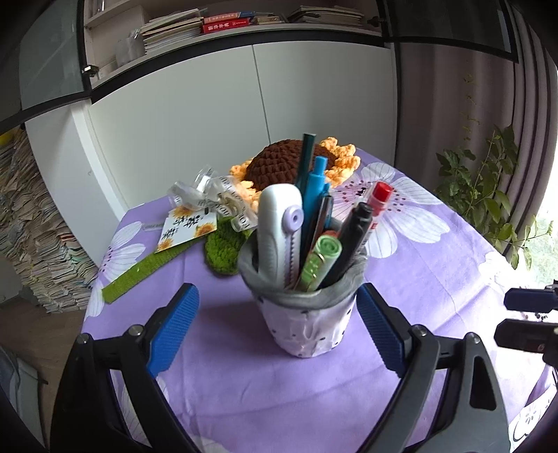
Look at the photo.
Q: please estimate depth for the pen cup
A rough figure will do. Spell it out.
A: ten centimetres
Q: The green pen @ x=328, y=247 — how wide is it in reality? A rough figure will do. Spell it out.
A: one centimetre
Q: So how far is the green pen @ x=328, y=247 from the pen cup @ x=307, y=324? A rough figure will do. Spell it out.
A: five centimetres
